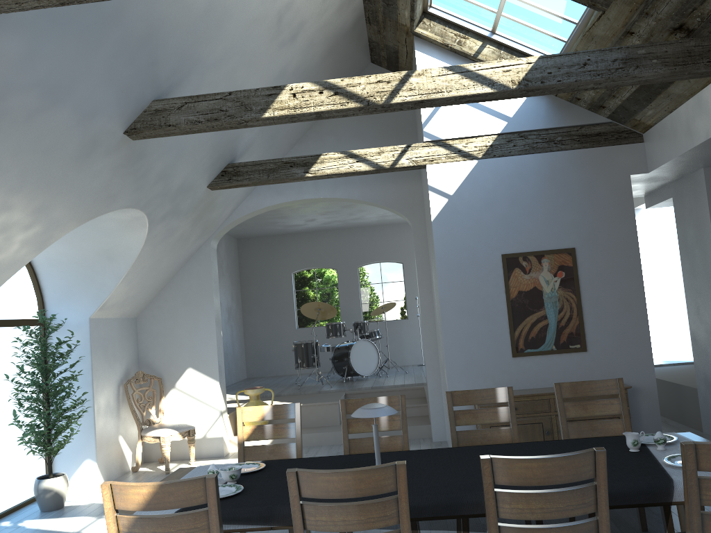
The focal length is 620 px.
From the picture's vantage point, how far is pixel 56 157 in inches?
166

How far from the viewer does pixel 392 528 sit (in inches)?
108

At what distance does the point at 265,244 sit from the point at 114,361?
618 cm

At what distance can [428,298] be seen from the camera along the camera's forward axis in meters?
7.57

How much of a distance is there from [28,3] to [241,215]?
510cm

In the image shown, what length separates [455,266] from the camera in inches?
249

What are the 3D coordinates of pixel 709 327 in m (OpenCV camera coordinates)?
(3.66, 0.63, 6.37)

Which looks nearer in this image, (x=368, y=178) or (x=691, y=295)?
(x=691, y=295)

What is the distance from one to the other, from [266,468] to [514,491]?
1.71 m

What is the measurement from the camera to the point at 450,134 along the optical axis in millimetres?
6420

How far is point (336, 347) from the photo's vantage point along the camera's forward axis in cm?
1077

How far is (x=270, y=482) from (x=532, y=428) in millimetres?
3338

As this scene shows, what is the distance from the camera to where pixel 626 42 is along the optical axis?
4.88m

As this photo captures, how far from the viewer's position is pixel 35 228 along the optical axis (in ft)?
15.2

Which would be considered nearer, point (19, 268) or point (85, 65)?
point (85, 65)

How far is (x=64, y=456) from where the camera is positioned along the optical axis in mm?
6581

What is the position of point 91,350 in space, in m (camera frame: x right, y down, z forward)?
(-2.85, 0.91, 6.66)

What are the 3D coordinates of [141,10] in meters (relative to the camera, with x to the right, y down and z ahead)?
(-1.33, -1.59, 3.83)

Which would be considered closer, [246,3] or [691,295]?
[246,3]

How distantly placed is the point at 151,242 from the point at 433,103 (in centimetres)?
350

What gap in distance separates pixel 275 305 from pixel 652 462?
34.1 ft

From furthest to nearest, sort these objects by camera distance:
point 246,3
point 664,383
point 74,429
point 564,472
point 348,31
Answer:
point 664,383 → point 348,31 → point 74,429 → point 246,3 → point 564,472

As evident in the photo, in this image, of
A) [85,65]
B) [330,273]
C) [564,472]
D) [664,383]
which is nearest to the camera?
[564,472]
